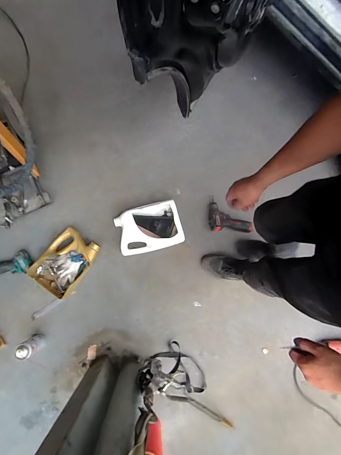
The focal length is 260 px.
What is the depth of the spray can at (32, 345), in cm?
111.8
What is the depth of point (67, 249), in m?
1.168
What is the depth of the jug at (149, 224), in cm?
123.7
